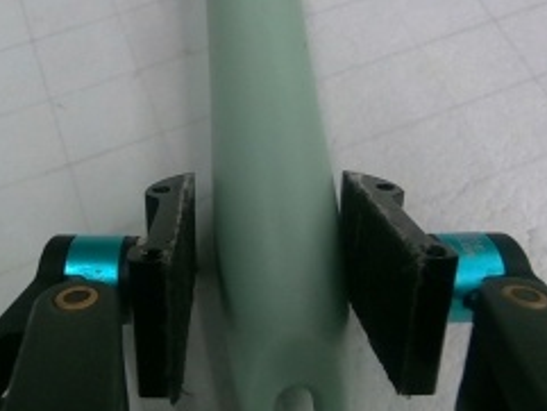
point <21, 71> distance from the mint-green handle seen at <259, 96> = 7.1 cm.
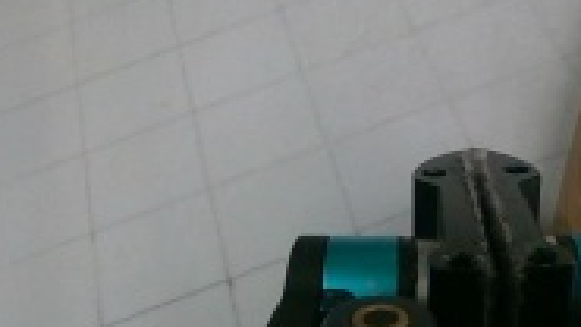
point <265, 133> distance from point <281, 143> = 0.4 cm.
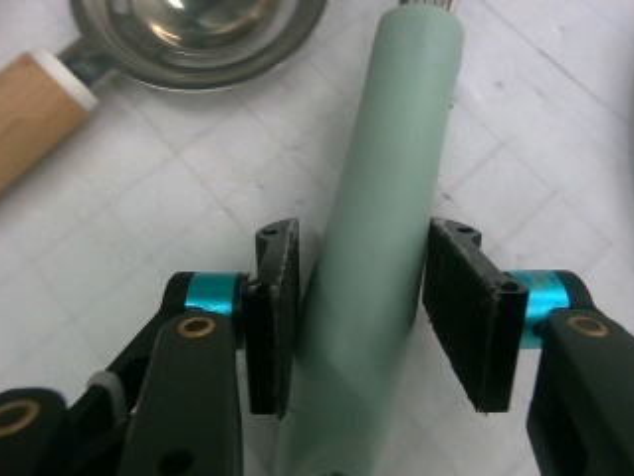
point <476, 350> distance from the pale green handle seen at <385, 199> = 3.2 cm.
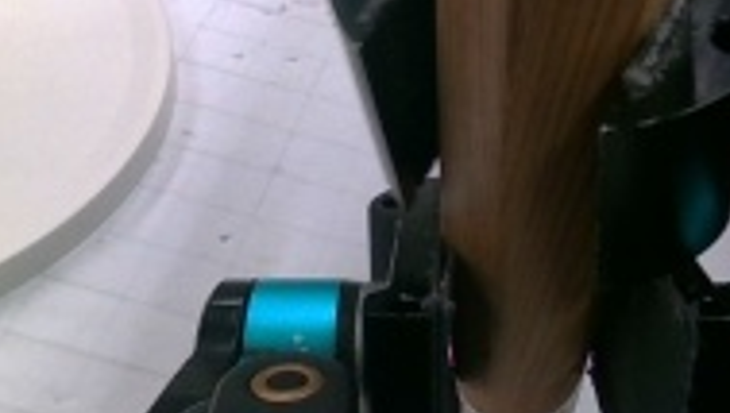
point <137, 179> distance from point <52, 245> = 3.5 cm.
